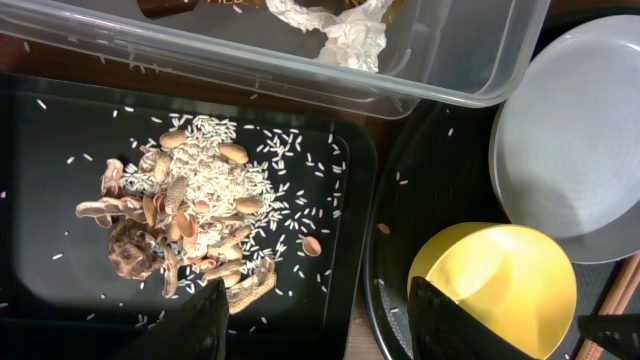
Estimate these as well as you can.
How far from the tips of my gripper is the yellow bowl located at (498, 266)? 23.2 cm
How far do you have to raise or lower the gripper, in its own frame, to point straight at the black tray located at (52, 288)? 10.2 cm down
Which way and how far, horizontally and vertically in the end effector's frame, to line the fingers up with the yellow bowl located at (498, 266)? 14.9 cm to the right / 11.0 cm down
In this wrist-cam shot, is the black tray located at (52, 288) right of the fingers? no
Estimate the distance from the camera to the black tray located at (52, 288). 23.4 cm
